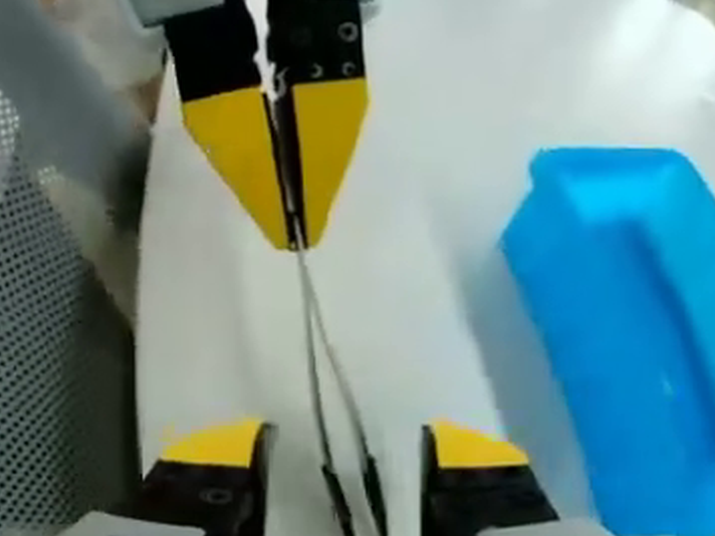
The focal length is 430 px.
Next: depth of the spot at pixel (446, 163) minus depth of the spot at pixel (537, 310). approx. 1.7 in
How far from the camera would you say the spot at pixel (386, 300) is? approx. 6.9 in
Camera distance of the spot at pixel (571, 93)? approx. 11.2 in
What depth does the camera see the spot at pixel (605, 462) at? approx. 5.3 in
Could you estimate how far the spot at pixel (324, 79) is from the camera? approx. 4.0 in
